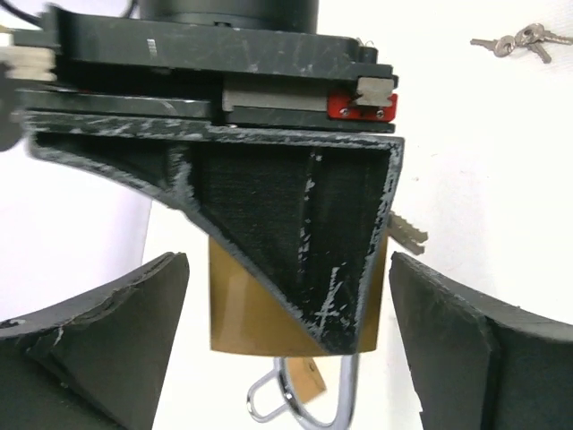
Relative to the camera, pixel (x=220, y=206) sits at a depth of 0.107m.
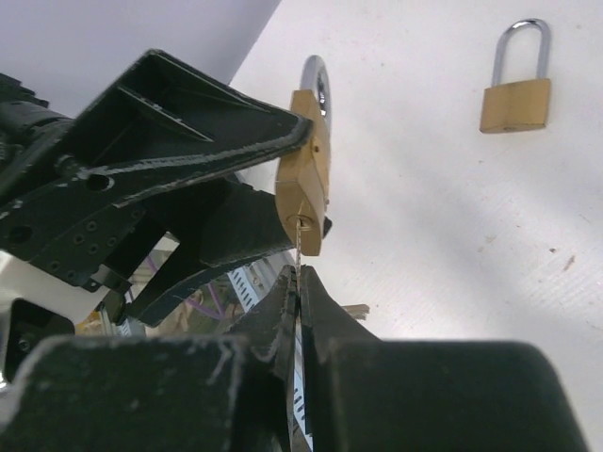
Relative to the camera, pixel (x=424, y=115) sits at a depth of 0.428m.
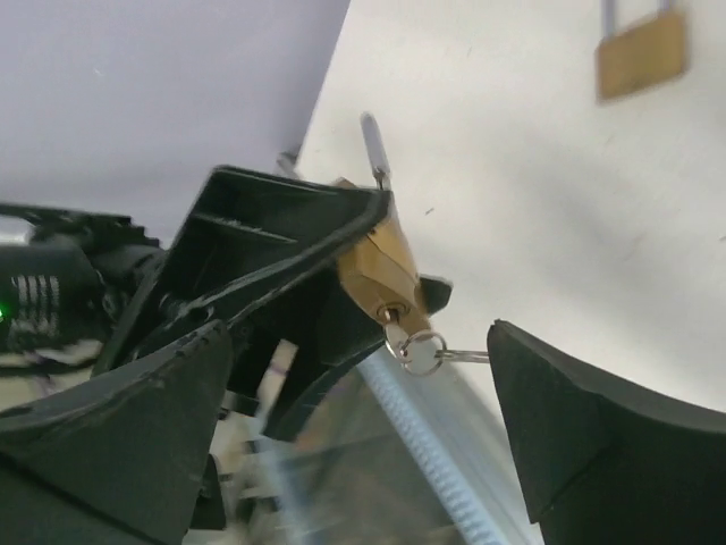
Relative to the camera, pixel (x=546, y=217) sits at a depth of 0.387m.
